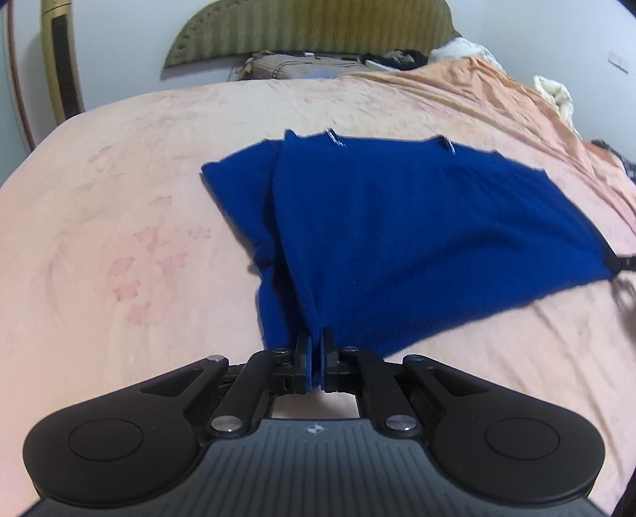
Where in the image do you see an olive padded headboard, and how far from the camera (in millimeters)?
(310, 31), 1141 millimeters

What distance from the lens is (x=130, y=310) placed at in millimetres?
164

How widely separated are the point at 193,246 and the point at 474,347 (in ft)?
0.69

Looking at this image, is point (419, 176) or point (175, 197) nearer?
point (175, 197)

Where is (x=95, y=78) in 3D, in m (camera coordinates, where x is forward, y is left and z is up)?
(0.830, 0.947, 0.801)

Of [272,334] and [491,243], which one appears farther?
[491,243]

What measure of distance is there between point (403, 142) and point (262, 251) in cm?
27.6

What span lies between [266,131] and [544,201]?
0.38m

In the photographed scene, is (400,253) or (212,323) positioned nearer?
(212,323)

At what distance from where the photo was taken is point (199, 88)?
528 millimetres

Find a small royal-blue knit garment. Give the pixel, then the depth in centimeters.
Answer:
(397, 222), 22.8 centimeters

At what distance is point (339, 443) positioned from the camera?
0.181 feet

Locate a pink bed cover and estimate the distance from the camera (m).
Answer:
(119, 238), 0.205 m

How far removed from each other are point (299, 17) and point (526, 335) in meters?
1.54

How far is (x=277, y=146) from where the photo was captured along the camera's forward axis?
31.1 cm

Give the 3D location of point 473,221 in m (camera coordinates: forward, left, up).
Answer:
(0.235, -0.141, 0.037)

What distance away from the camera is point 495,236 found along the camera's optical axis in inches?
9.00

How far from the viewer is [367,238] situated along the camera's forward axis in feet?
0.70

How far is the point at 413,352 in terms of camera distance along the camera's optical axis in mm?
157

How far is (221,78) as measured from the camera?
45.63 inches
